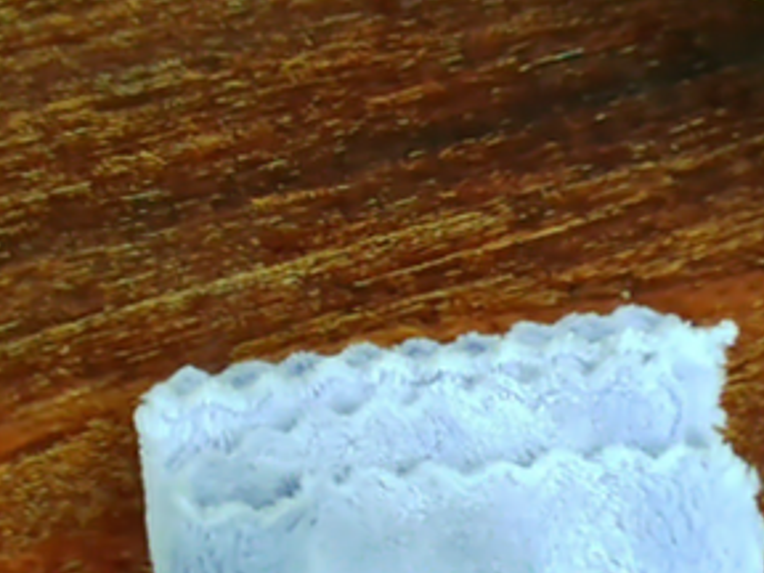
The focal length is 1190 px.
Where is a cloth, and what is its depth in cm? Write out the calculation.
Position in the image: (423, 484)
Edges: (147, 492), (749, 467)
Size in pixels = √((749 - 147)² + (492 - 467)²) = 603 px
Physical size ≈ 14.4 cm
Distance from the camera = focal length × physical size / size in pixels = 1190 × 14.4 / 603 = 28.4 cm
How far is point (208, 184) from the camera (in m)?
0.297
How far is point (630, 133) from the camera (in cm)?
30.7
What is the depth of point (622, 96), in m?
0.306
